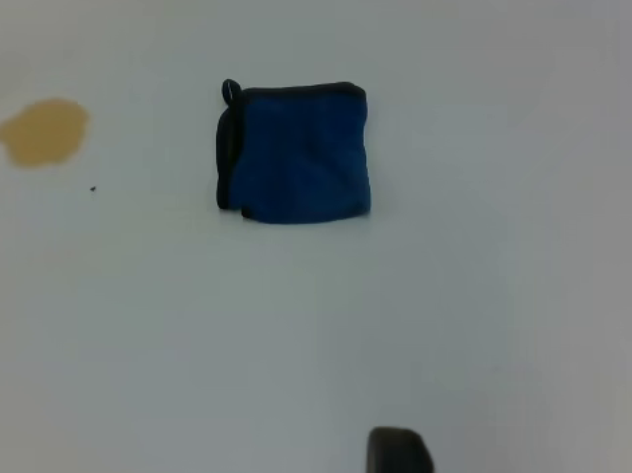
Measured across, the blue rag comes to one hundred eight millimetres.
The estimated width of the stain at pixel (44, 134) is seventy-one millimetres.
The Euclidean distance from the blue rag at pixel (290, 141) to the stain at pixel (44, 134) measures one hundred ninety-five millimetres.
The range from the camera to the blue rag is five hundred ninety-seven millimetres.
